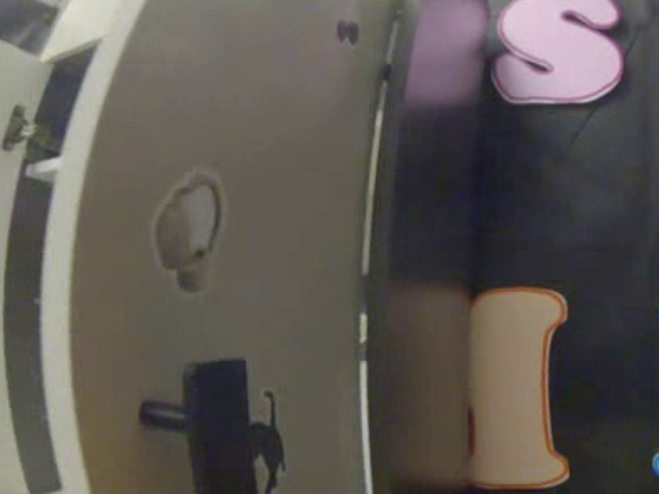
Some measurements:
Input: Depth to the spot at (514, 265), please.
[1] 667 mm [2] 319 mm
Output: [1] 667 mm
Input: Is the spot at (482, 69) less than 500 mm out from the lens?
[1] Yes [2] No
Output: [2] No
Input: How far off is the spot at (388, 5) from whoever took this picture?
[1] 192 mm [2] 1666 mm [3] 395 mm [4] 811 mm
Output: [3] 395 mm
Input: in the picture how much farther away the spot at (513, 354) is than the spot at (363, 324)
[1] 107 mm [2] 463 mm [3] 284 mm [4] 175 mm
Output: [3] 284 mm
Input: 400 mm — is the spot at (142, 66) closer than that to the camera?
[1] Yes [2] No
Output: [1] Yes
Input: the spot at (371, 152) further than 900 mm from cam
[1] Yes [2] No
Output: [2] No
Input: Using depth, how far is the spot at (363, 324) from the spot at (142, 66)?
[1] 1941 mm [2] 490 mm [3] 975 mm [4] 246 mm
Output: [4] 246 mm
